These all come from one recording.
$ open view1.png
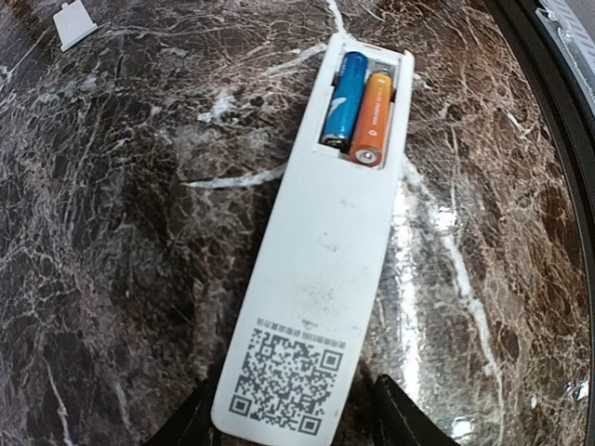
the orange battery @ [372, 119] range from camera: 0.10 m
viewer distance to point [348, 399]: 0.10 m
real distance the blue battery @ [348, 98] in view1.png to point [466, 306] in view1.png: 0.09 m
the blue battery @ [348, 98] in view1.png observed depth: 0.10 m
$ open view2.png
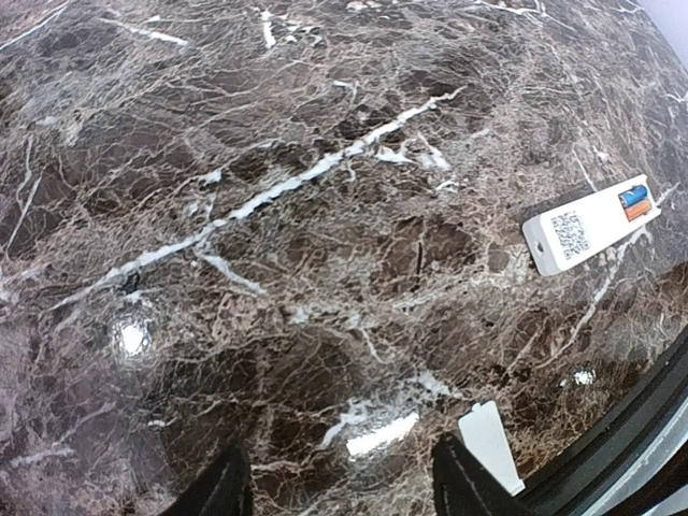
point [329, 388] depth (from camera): 0.16 m
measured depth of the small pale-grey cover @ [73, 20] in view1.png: 0.15 m
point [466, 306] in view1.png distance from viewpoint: 0.10 m
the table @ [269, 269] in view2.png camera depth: 0.17 m
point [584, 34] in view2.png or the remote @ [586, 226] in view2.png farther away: point [584, 34] in view2.png
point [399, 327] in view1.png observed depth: 0.10 m
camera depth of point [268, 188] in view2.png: 0.18 m
